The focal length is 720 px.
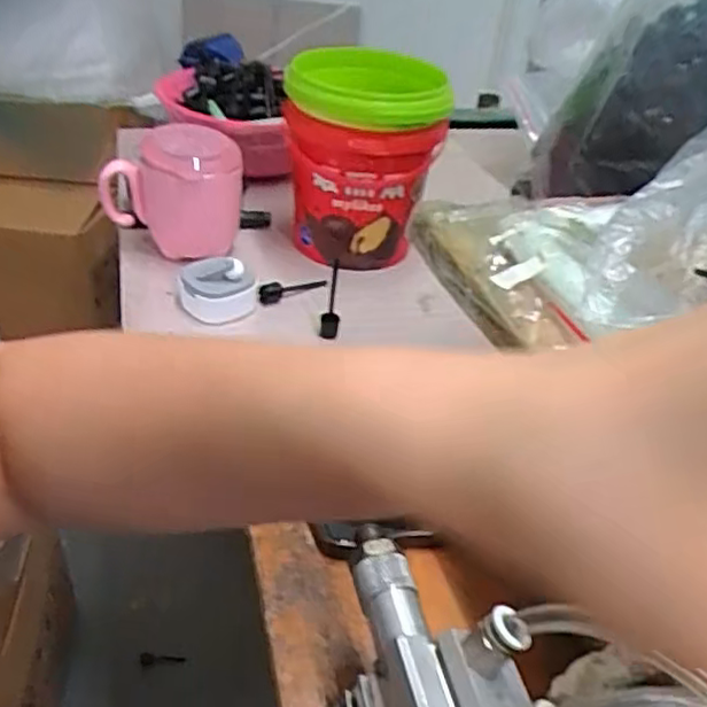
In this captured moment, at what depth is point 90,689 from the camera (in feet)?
3.498

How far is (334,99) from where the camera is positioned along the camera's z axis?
525 mm

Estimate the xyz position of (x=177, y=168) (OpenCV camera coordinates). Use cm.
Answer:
(-13.5, -14.3, 55.6)

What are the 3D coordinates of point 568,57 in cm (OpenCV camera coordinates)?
(22.8, -31.4, 76.7)

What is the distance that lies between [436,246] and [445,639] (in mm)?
220

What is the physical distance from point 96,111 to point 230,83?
0.479m

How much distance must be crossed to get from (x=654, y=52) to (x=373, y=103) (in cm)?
18.2

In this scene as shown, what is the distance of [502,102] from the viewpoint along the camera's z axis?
3.289 ft

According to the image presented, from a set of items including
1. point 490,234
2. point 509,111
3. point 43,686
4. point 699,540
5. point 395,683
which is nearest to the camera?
point 699,540

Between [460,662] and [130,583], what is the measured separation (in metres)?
0.984

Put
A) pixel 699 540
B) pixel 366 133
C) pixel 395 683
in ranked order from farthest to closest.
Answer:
1. pixel 366 133
2. pixel 395 683
3. pixel 699 540

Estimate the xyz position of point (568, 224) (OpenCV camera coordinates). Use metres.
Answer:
(0.111, -0.067, 0.373)

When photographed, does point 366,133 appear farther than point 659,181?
Yes

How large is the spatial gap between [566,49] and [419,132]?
0.309 meters

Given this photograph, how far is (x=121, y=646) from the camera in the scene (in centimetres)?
108.7

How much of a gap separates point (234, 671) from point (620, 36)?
955 millimetres

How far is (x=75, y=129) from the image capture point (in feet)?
3.676

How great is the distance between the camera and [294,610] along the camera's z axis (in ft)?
1.154

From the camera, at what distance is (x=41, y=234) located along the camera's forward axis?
5.063 feet

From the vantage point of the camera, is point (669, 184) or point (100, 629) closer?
point (669, 184)

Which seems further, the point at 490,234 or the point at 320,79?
the point at 320,79

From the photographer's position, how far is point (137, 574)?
1109mm

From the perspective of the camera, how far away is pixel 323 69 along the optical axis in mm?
556
